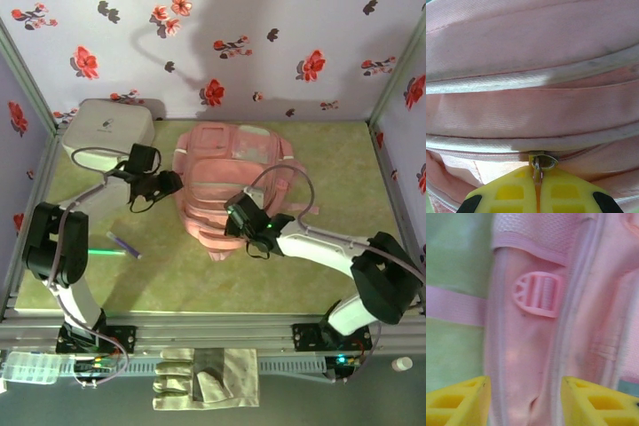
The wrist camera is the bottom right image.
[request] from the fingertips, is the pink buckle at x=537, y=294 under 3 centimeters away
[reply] no
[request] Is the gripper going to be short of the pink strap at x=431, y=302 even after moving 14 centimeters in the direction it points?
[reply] no
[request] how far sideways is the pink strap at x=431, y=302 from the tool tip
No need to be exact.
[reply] left: 3 inches
